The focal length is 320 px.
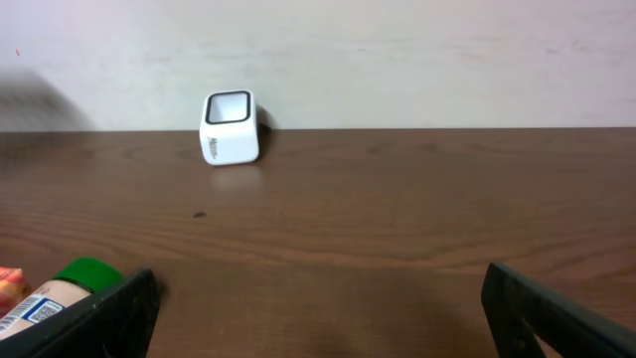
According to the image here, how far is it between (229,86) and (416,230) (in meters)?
0.43

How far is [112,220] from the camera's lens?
0.41 m

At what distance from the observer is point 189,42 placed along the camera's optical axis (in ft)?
1.86

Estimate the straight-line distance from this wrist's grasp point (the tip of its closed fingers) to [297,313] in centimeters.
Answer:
20.1

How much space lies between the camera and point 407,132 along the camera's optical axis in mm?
578

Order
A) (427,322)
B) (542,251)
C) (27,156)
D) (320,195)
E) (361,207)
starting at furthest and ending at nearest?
(27,156)
(320,195)
(361,207)
(542,251)
(427,322)

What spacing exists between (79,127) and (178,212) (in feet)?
1.53

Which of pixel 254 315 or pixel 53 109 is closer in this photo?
pixel 254 315

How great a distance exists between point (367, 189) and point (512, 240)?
0.576ft

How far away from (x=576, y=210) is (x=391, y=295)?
10.15 inches

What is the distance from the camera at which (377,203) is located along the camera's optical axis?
15.97 inches

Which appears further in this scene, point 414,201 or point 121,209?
point 121,209

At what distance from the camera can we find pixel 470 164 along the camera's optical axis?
0.47m

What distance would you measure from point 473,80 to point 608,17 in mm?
190

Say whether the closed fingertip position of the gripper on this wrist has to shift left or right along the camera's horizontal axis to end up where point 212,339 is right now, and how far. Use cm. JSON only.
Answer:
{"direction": "left", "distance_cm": 8.4}

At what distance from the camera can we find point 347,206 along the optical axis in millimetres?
406

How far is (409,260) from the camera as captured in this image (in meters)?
0.32

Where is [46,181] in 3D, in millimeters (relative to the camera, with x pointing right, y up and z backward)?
(-432, -6, -513)

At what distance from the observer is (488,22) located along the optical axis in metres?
0.49

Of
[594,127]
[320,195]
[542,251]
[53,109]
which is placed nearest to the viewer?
[542,251]

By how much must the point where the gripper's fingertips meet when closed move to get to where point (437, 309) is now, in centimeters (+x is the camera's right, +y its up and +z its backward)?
(10.4, -7.7, -17.7)

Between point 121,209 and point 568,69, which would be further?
point 568,69

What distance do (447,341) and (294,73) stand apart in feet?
1.54

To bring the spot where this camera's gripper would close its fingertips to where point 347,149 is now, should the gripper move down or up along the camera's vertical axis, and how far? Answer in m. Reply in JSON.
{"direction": "up", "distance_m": 0.082}

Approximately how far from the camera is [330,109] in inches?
23.48

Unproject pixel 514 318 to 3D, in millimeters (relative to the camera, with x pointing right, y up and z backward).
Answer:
(50, -36, -80)

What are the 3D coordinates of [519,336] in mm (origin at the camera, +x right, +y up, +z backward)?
(52, -41, -82)
